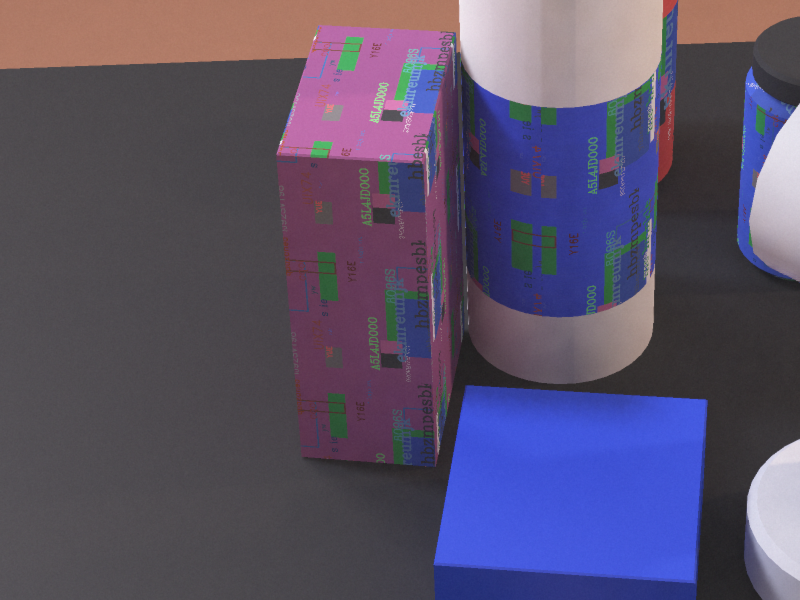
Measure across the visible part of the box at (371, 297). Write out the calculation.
Real span ≈ 19.4 cm
Opposite edges: (364, 27), (376, 462)
Span in pixels = √((376 - 364)² + (462 - 27)²) = 435 px
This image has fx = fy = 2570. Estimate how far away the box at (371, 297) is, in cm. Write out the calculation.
Depth = focal length × real span / span in pixels = 2570 × 19.4 / 435 = 114.6 cm
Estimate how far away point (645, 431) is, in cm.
108.1
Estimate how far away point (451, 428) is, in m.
1.168
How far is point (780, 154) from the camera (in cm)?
96.2
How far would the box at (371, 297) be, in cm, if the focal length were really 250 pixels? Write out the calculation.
Depth = focal length × real span / span in pixels = 250 × 19.4 / 435 = 11.1 cm
